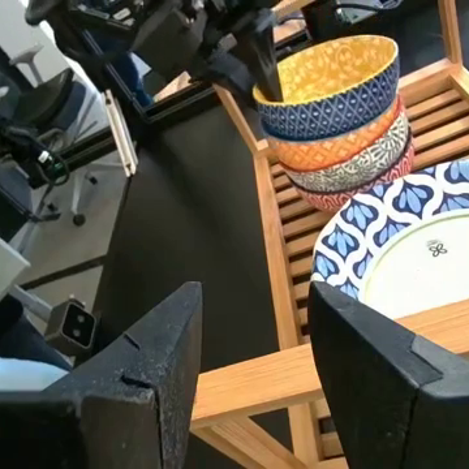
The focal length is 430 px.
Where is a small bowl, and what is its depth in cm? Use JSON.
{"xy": [338, 77], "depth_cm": 38.5}
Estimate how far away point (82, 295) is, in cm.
190.9
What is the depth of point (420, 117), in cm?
46.1
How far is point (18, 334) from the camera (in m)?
1.03
